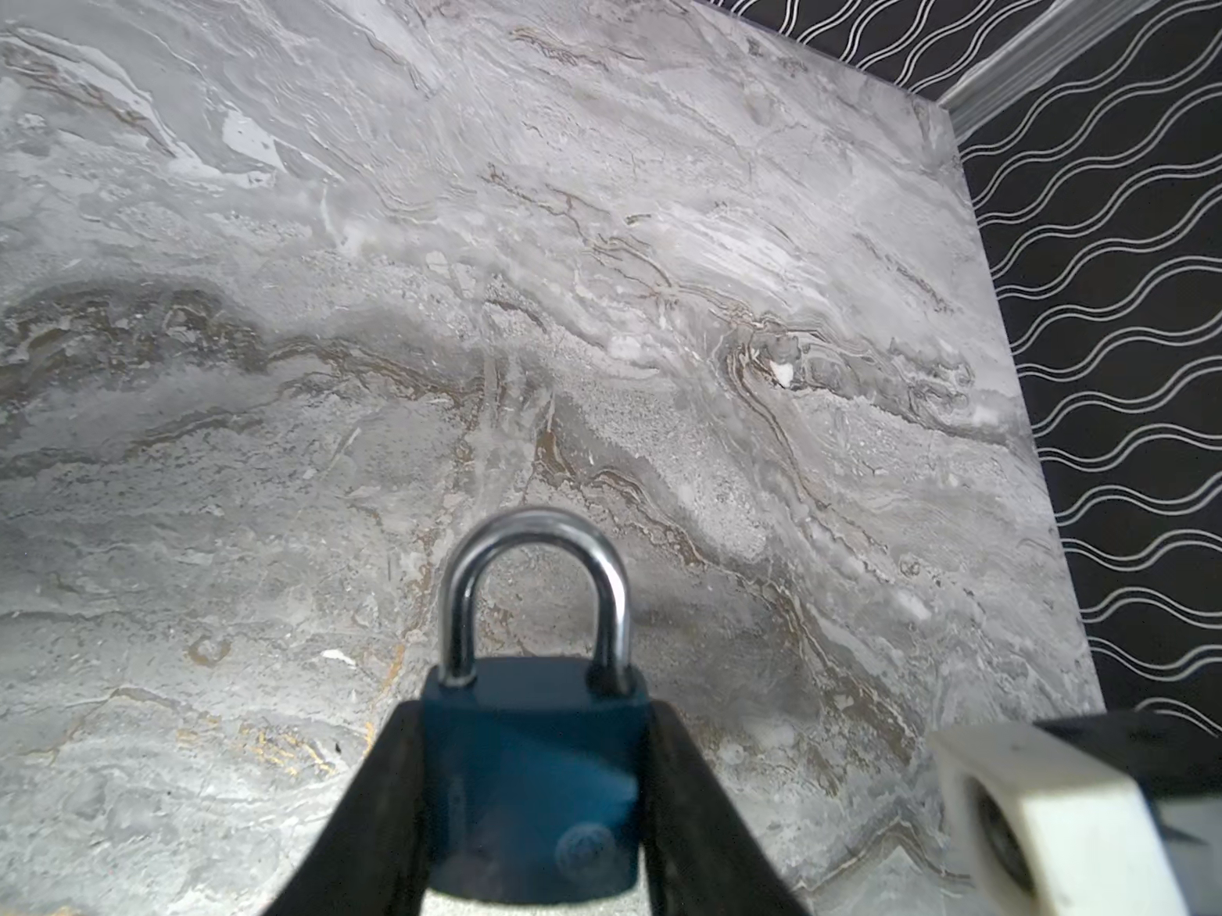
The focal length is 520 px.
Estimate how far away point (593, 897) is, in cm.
8.3
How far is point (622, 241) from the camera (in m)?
0.350
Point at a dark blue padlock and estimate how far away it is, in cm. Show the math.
Pixel: (532, 724)
Edge pixels: (422, 710), (648, 701)
Apparent size = sqrt((648 - 422)^2 + (710 - 701)^2) = 226 px
True size ≈ 3.6 cm
Distance = focal length * true size / apparent size = 520 * 3.6 / 226 = 8.3 cm
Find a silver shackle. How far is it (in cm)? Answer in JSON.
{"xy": [527, 525], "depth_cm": 8.7}
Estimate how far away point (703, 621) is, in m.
0.306
